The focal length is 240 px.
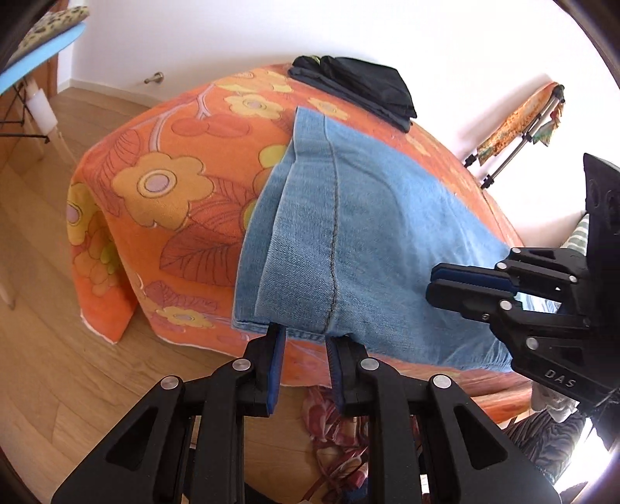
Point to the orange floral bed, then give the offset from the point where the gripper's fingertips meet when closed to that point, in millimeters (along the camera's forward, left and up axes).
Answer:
(162,186), offset (-14, 83, 76)

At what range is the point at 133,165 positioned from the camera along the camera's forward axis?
11.4cm

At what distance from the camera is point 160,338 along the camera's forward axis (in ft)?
1.171

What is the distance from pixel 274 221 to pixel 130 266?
140 millimetres

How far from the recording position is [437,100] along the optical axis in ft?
1.627

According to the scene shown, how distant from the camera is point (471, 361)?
13.4cm

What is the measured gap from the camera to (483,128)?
0.503 m

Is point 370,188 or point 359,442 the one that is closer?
point 370,188

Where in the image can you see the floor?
(50, 349)

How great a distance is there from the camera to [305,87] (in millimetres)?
322

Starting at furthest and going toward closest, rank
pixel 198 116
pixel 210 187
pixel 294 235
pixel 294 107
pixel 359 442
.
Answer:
pixel 359 442 > pixel 294 107 > pixel 198 116 > pixel 210 187 > pixel 294 235

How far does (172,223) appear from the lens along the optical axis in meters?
0.113

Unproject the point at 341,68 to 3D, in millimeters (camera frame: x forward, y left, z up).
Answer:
(311, -62, 325)

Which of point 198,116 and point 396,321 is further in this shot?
point 198,116

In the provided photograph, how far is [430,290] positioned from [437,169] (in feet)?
1.129

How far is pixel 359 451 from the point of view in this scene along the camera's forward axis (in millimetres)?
366

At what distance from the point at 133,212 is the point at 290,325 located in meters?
0.110

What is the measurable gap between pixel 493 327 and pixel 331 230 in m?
0.100

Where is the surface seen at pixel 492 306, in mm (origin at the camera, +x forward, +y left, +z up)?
(92, -95, -25)
